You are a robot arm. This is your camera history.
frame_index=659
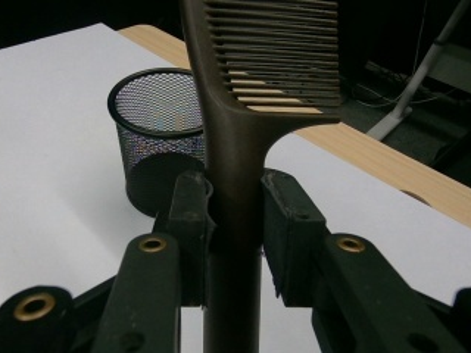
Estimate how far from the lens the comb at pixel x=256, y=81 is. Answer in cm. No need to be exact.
9

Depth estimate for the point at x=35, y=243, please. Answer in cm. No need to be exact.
24

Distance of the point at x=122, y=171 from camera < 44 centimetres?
yes

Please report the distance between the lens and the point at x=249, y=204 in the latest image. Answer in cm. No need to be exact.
9

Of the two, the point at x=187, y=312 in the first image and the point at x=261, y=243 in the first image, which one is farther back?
point at x=187, y=312 in the first image

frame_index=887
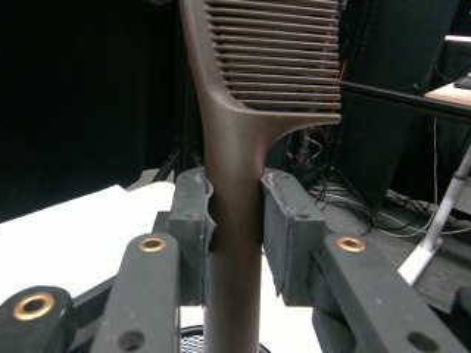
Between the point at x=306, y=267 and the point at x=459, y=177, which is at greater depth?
point at x=459, y=177

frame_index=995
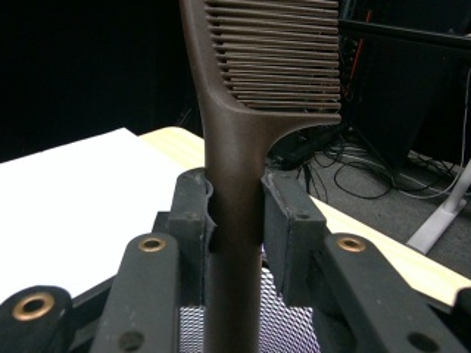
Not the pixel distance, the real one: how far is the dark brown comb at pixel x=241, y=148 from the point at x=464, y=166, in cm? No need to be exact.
171

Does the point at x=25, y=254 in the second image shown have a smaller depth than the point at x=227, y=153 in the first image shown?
no

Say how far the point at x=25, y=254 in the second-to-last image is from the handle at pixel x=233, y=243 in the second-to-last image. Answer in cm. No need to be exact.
35

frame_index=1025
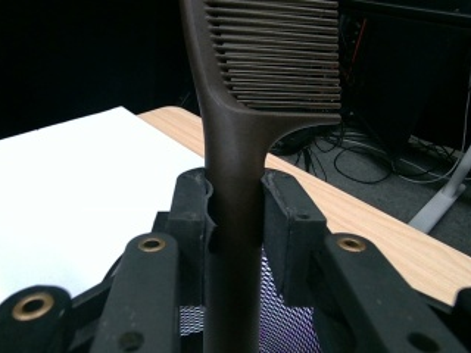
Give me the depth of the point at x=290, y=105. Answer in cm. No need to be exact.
10

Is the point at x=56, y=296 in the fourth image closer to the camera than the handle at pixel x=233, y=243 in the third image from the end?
yes

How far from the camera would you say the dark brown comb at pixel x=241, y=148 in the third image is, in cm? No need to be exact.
9

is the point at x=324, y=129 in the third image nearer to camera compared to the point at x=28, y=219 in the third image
no

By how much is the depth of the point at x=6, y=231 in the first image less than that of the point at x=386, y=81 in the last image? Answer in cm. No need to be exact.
128

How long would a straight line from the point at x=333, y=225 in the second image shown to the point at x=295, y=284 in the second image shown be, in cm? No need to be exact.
163

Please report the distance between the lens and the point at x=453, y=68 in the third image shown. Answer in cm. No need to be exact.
140

